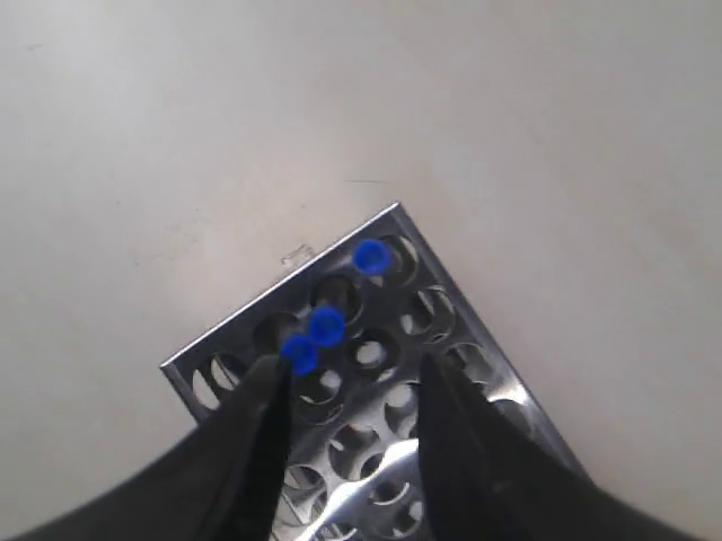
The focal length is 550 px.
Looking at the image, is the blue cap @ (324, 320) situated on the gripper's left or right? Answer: left
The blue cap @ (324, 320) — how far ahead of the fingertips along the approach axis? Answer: approx. 5.7 cm
